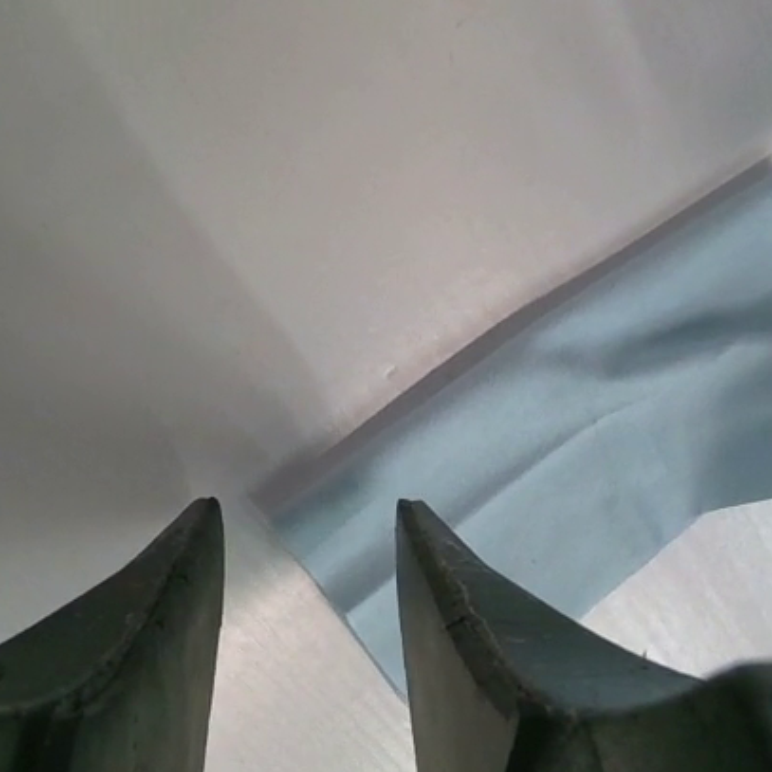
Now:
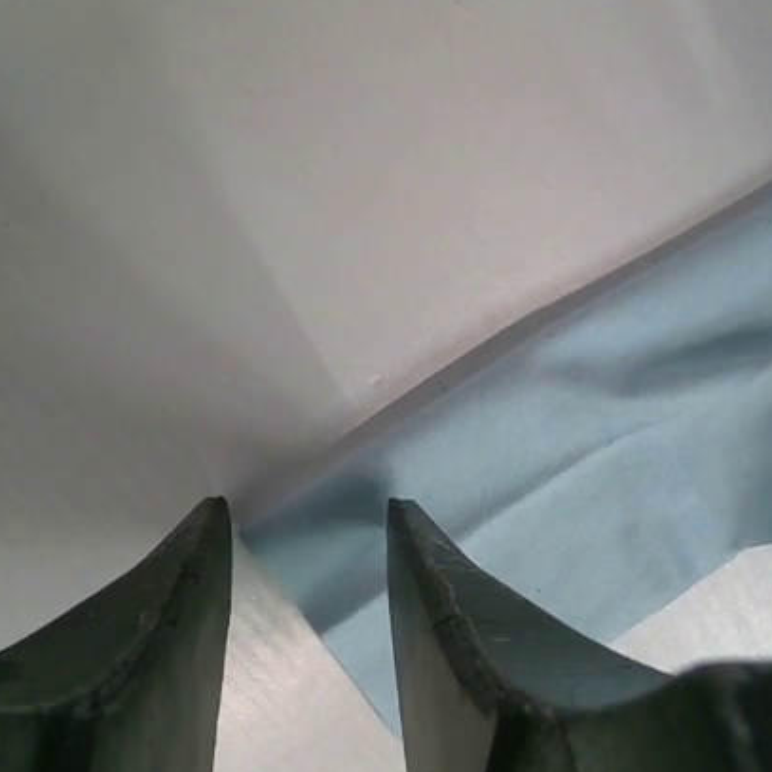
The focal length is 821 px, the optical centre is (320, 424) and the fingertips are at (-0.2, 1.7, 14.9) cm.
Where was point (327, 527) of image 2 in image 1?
[346, 511]
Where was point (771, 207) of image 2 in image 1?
[721, 210]
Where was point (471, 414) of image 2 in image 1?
[478, 398]
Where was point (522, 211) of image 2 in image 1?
[516, 214]
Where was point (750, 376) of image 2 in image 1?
[711, 358]
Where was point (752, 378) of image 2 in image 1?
[713, 360]
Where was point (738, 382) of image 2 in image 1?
[702, 363]
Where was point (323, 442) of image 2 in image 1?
[341, 431]
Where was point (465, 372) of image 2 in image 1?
[471, 360]
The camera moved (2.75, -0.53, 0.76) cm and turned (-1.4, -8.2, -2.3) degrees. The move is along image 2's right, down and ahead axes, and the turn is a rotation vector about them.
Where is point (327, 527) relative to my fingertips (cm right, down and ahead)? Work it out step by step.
Match in image 1: (346, 511)
Lens distortion: small
With the camera's turn undone = (346, 511) rotated by (1.4, 8.2, 2.3) degrees = (462, 495)
Disparity in x = 462 − 327 = 135 px
Pixels from centre = 462 − 320 = 142 px
Depth = (focal length × move right − pixels from centre × move ahead) / disparity = (821 × 2.75 − 142 × 0.76) / 135 = (2257.75 − 107.92) / 135 = 2149.83 / 135 = 15.9 cm
Right of the camera = (x − centre x) × depth / focal length = (327 − 320) × 15.9 / 821 = 0.1 cm
Down from the camera = (y − centre y) × depth / focal length = (527 − 424) × 15.9 / 821 = 2.0 cm
Offset = (right, down, depth) − fingertips = (0.1, 2.0, 15.9) − (-0.2, 1.7, 14.9) = (0.3, 0.3, 1.0) cm
Between the fingers? yes
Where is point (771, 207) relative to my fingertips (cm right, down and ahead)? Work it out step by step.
Match in image 1: (721, 210)
Lens distortion: small
With the camera's turn undone = (721, 210) rotated by (1.4, 8.2, 2.3) degrees = (892, 189)
Disparity in x = 892 − 771 = 121 px
Pixels from centre = 892 − 320 = 572 px
Depth = (focal length × move right − pixels from centre × move ahead) / disparity = (821 × 2.75 − 572 × 0.76) / 121 = (2257.75 − 434.72) / 121 = 1823.03 / 121 = 15.1 cm
Right of the camera = (x − centre x) × depth / focal length = (771 − 320) × 15.1 / 821 = 8.3 cm
Down from the camera = (y − centre y) × depth / focal length = (207 − 424) × 15.1 / 821 = -4.0 cm
Offset = (right, down, depth) − fingertips = (8.3, -4.0, 15.1) − (-0.2, 1.7, 14.9) = (8.5, -5.7, 0.2) cm
Between the fingers? no
